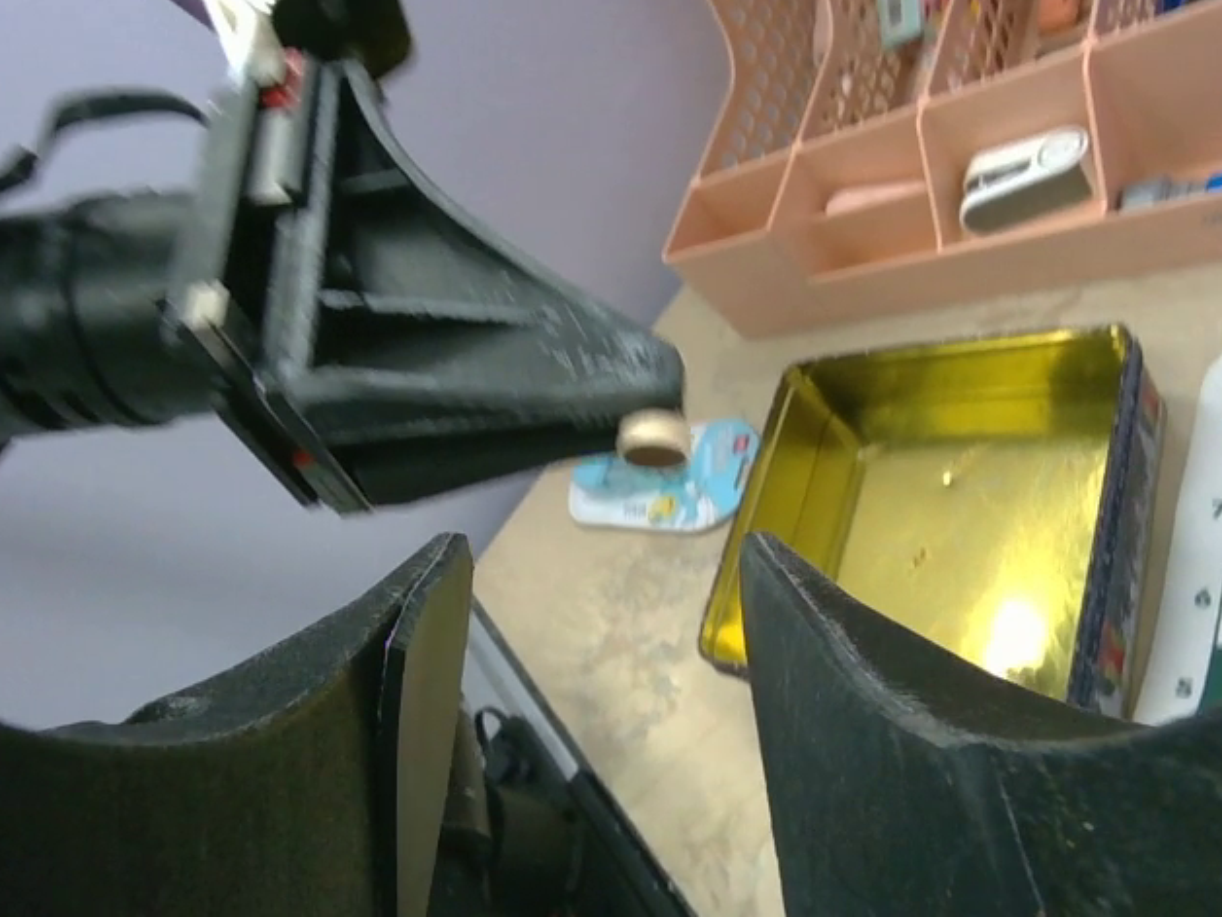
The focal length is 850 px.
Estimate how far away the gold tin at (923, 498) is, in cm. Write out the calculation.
Physical size ≈ 17.8 cm
Opposite edges: (749, 479), (1148, 524)
Apparent size = sqrt((1148 - 749)^2 + (524 - 479)^2) = 402 px
Distance from the camera = focal length * physical size / apparent size = 850 * 17.8 / 402 = 37.6 cm
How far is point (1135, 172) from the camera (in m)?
0.399
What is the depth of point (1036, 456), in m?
0.388
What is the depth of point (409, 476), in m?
0.199
